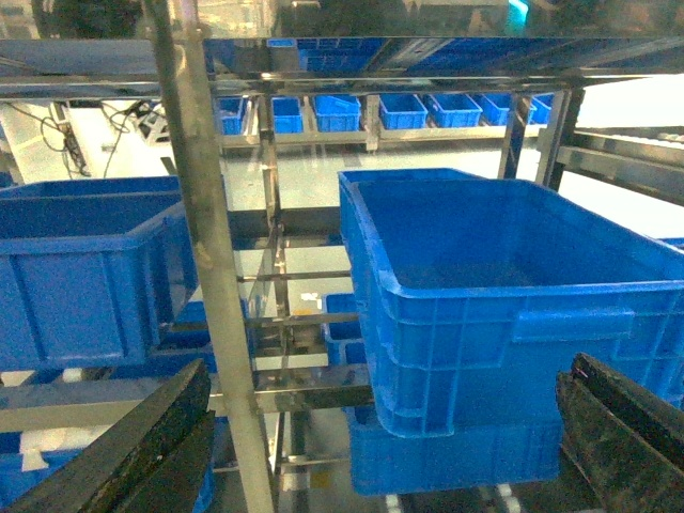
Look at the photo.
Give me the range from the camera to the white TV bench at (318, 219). This image doesn't seem to have a white TV bench in it.
Find a crate and give the pixel. (502, 310)
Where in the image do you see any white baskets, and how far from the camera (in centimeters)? I don't see the white baskets anywhere in the frame.
Estimate depth: the spot at pixel (102, 372). Its depth is about 55.6 centimetres.
